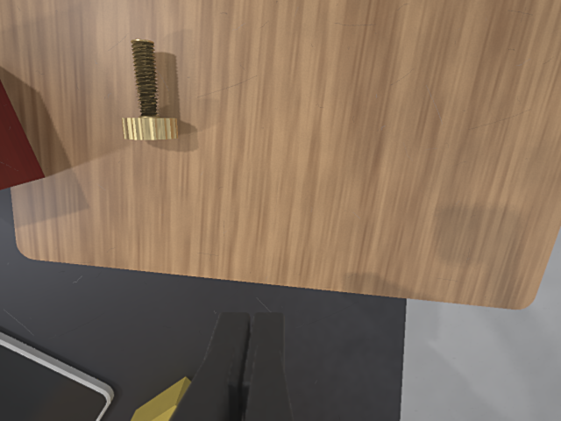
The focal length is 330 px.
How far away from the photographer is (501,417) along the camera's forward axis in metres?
1.223

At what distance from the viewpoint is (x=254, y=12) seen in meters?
0.185

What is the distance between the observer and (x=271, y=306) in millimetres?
235

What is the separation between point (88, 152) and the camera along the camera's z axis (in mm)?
206

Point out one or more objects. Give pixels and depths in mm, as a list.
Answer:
- phone [46,387]: 244 mm
- bolt [147,98]: 180 mm

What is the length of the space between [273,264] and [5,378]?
212 mm

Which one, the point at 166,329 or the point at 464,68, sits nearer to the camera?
the point at 464,68

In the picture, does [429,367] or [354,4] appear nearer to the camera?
[354,4]

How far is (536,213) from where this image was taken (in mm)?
216

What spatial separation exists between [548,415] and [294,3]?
165.9 cm

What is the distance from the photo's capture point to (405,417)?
1224 mm

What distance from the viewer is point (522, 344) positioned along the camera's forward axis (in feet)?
3.739

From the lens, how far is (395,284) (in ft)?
0.753

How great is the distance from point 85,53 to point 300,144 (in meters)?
0.133

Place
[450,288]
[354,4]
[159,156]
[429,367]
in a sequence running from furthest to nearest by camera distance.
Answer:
[429,367], [450,288], [159,156], [354,4]

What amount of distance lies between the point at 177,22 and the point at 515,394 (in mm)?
1551

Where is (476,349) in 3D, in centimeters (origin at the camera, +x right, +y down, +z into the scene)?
(67.1, 47.6, 114.6)

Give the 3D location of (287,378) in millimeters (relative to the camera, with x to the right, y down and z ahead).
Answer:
(5, 126, 251)
